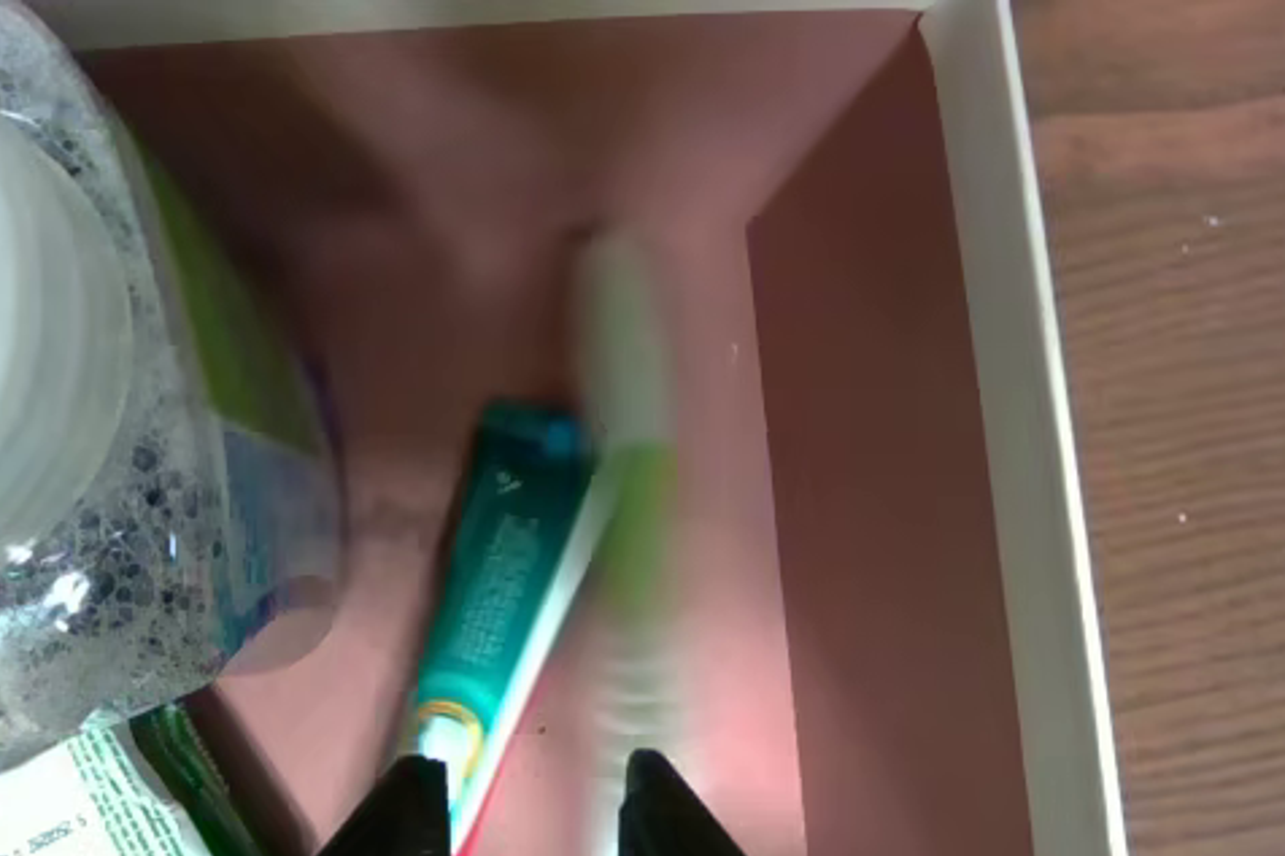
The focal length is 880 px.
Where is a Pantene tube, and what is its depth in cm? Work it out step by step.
Location: (538, 509)
Edges: (435, 618), (548, 645)
Apparent size = sqrt((548 - 435)^2 + (645 - 618)^2) = 116 px
Real size: about 2.3 cm
Depth = focal length * real size / apparent size = 880 * 2.3 / 116 = 17.4 cm
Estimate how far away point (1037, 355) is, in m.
0.10
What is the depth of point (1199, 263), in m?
0.19
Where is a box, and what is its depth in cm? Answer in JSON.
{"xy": [406, 139], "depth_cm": 18.8}
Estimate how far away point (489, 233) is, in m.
0.19
